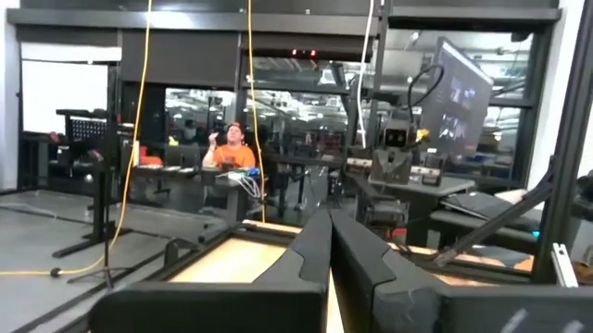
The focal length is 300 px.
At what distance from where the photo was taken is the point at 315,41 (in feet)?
10.875

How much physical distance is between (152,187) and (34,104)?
1869 millimetres

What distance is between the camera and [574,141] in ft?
1.900

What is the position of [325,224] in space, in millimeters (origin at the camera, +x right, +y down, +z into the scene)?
(8, 17, 91)

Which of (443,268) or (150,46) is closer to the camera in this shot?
(443,268)

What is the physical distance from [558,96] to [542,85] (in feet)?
0.888

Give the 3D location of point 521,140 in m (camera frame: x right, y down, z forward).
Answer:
(2.379, -0.319, 3.186)

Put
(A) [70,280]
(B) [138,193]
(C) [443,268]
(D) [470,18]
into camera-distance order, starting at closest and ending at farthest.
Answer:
(C) [443,268], (A) [70,280], (D) [470,18], (B) [138,193]

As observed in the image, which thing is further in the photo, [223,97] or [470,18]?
[223,97]

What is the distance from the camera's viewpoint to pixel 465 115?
1224 millimetres

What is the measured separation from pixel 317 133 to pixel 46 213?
3449mm

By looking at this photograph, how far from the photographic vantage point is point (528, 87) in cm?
310.1

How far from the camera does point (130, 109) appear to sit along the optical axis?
3485mm

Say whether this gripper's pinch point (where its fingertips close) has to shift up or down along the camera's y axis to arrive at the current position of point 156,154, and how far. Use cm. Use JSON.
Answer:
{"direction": "up", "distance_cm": 16.9}

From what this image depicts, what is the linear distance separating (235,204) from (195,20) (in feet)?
7.739

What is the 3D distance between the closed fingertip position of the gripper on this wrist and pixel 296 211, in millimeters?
3597

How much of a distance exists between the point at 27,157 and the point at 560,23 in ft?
22.205

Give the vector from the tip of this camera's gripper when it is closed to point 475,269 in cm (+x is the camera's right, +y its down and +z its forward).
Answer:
(39.9, 21.2, 58.0)

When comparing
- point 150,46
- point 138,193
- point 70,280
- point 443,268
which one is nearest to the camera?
point 443,268

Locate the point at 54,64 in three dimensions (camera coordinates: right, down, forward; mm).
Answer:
(-3191, -1377, 3862)

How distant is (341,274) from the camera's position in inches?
3.31

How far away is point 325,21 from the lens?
320.8 cm

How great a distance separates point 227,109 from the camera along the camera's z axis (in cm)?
374.9

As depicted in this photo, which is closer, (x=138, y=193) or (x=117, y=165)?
(x=117, y=165)

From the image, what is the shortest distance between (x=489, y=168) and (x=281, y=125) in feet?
8.114

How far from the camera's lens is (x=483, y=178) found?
11.158 feet

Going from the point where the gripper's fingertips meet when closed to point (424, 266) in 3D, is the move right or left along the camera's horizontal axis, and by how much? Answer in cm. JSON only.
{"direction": "right", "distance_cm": 27.9}
